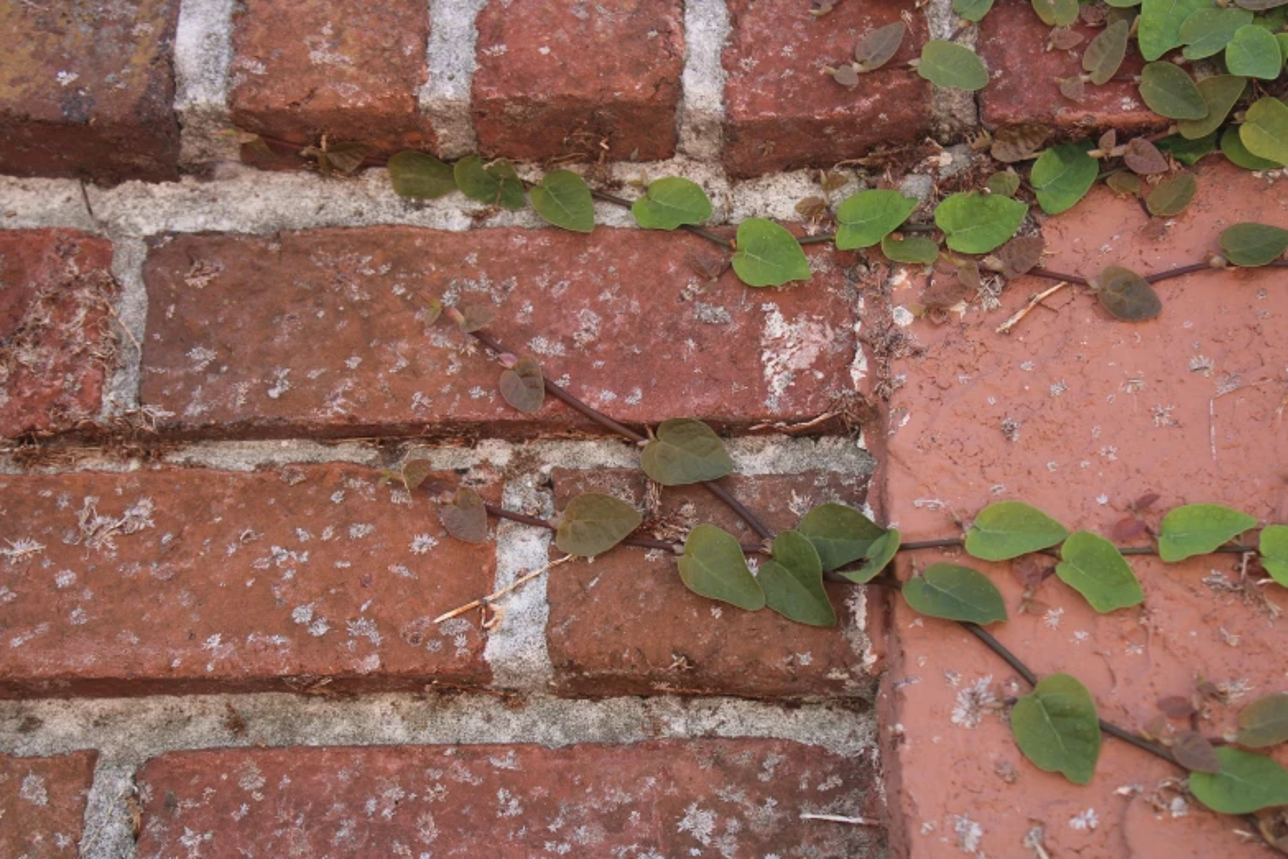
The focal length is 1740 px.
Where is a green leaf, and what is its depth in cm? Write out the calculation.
Position in the image: (954, 594)
Opposite edges: (903, 585), (1005, 606)
Size in pixels = √((1005 - 903)² + (606 - 585)²) = 104 px
Actual size ≈ 2.8 cm
Depth = focal length · actual size / size in pixels = 1740 · 2.8 / 104 = 46.8 cm
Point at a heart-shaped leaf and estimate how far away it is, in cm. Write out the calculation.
Position in the image: (1058, 728)
Opposite edges: (1040, 682), (1081, 784)
Size in pixels = √((1081 - 1040)² + (784 - 682)²) = 110 px
Actual size ≈ 2.8 cm
Depth = focal length · actual size / size in pixels = 1740 · 2.8 / 110 = 44.3 cm
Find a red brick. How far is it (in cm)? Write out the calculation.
Position in the image: (514, 798)
Opposite edges: (145, 805), (875, 798)
Size in pixels = √((875 - 145)² + (805 - 798)²) = 730 px
Actual size ≈ 20.0 cm
Depth = focal length · actual size / size in pixels = 1740 · 20.0 / 730 = 47.7 cm
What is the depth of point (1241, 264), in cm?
48.1
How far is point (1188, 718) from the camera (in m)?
0.448
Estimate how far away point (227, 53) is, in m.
0.508
